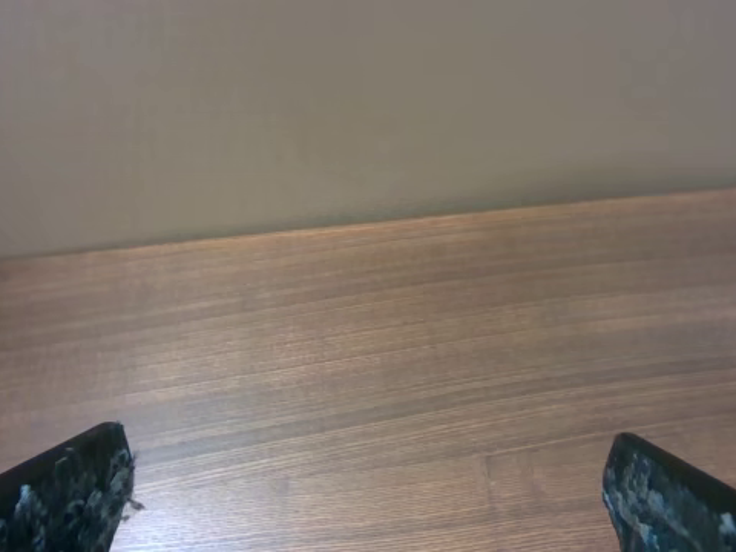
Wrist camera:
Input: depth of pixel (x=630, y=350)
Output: 466 millimetres
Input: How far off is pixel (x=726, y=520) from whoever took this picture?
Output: 64 millimetres
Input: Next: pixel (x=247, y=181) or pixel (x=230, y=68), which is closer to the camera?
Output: pixel (x=230, y=68)
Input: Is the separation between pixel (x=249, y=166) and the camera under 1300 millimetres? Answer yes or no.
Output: yes
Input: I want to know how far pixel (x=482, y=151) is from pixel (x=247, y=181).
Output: 257 millimetres
